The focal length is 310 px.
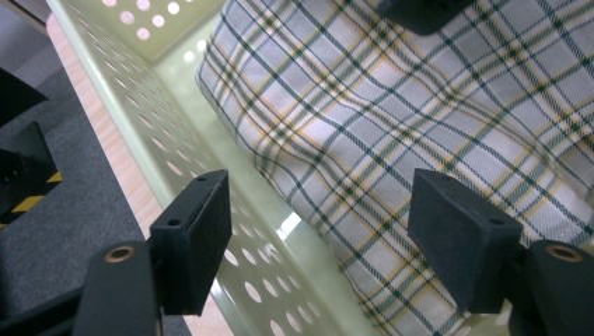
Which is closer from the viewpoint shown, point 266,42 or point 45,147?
point 266,42

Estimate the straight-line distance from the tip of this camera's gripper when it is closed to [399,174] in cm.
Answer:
3.4

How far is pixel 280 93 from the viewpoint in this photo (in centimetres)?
14.2

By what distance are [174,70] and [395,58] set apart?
0.554 ft

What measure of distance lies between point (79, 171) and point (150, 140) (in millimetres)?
1267

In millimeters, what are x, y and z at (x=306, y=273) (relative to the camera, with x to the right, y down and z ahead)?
(5, 57, 165)

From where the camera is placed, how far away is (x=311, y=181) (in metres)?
0.139

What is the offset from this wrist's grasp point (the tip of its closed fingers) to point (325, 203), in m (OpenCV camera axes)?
(0.003, 0.009, 0.024)

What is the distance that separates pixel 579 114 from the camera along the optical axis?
0.467 ft

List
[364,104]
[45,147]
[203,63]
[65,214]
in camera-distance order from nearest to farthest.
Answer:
[364,104]
[203,63]
[65,214]
[45,147]

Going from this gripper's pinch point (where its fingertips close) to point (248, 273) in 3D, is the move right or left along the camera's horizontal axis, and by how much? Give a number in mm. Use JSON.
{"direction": "left", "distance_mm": 27}

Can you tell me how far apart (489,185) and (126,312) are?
0.400 ft

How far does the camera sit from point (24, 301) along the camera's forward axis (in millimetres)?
1004

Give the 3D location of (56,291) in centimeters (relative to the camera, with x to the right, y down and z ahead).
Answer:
(-78.6, 40.5, 98.7)

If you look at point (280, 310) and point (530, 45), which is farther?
point (530, 45)

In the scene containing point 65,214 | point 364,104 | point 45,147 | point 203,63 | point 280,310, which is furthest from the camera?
point 45,147

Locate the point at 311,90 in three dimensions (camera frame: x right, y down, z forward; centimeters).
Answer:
(0.7, -3.7, 14.2)

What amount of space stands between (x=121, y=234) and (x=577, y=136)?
44.87 inches

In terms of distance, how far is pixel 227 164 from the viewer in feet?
0.653

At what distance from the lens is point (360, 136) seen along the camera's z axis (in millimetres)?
129

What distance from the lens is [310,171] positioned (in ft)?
0.455

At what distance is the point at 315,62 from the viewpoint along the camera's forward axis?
146 millimetres

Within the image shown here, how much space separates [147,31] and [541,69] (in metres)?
0.252

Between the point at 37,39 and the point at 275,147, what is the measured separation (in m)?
1.907

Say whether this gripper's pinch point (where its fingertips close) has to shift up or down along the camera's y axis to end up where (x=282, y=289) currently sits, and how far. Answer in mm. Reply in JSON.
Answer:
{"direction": "down", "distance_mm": 43}

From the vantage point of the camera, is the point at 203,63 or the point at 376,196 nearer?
the point at 376,196

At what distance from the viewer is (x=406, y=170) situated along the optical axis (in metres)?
0.123
